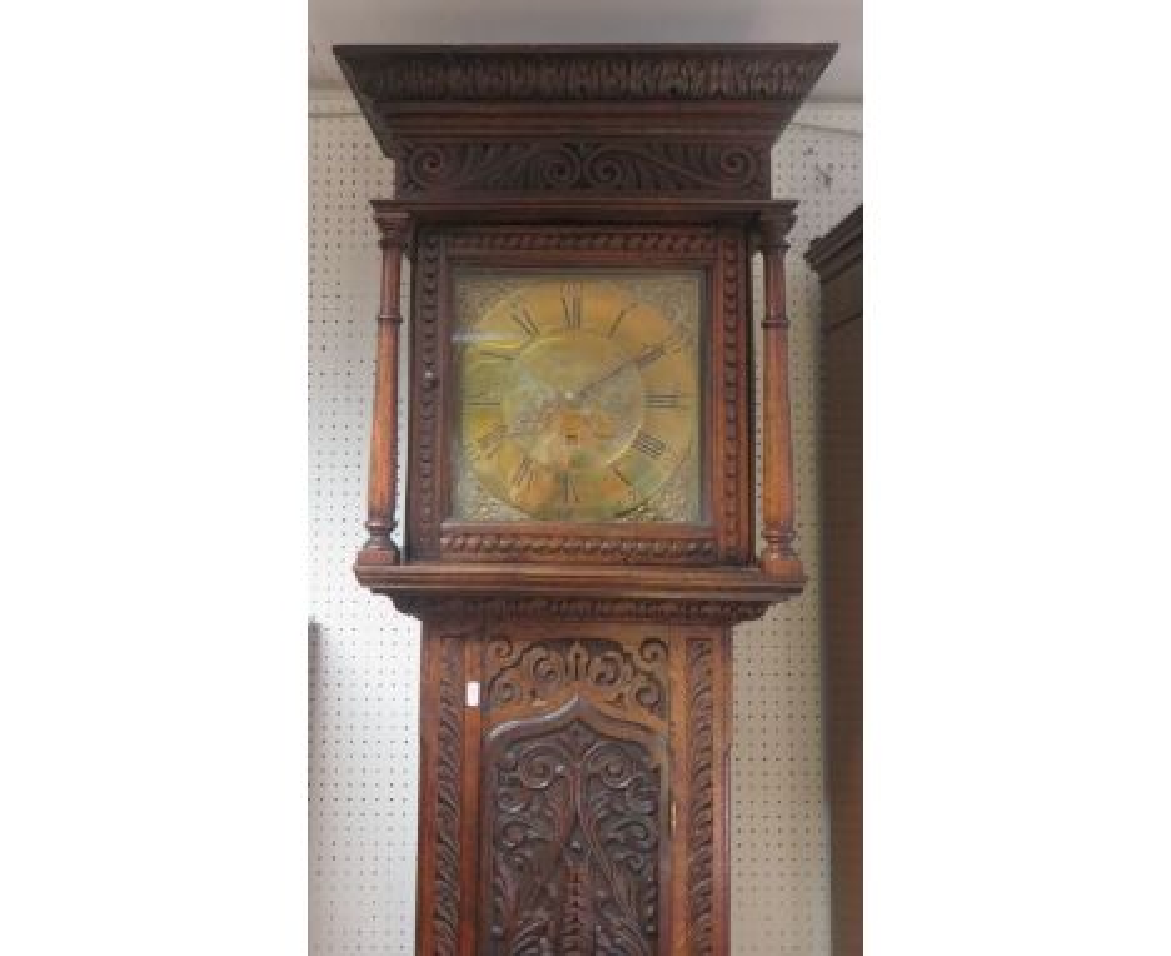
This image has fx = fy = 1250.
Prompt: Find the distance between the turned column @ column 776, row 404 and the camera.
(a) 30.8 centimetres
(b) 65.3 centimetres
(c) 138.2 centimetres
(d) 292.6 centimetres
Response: (c) 138.2 centimetres

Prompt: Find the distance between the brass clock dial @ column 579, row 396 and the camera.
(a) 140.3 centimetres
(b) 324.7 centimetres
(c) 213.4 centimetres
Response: (a) 140.3 centimetres

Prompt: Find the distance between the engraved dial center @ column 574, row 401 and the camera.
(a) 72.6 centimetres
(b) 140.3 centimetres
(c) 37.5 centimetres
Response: (b) 140.3 centimetres

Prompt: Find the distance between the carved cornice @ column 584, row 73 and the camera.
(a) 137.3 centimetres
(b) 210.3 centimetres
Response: (a) 137.3 centimetres

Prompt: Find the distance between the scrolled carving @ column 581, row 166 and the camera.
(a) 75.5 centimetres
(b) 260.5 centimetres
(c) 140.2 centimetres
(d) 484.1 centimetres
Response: (c) 140.2 centimetres

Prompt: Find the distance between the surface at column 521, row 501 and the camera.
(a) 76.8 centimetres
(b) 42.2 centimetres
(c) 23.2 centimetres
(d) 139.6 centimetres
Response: (d) 139.6 centimetres

